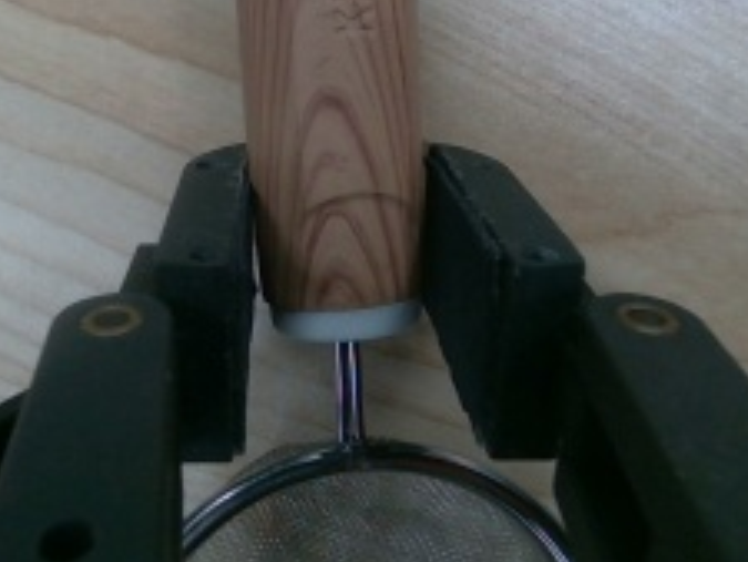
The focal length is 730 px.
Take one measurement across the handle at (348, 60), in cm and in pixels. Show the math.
Real size ≈ 2.0 cm
Opposite edges: (245, 64), (415, 58)
Size in the image = √((415 − 245)² + (64 − 58)²) = 170 px
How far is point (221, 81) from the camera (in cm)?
11.1
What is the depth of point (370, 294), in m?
0.086
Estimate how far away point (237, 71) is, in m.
0.111
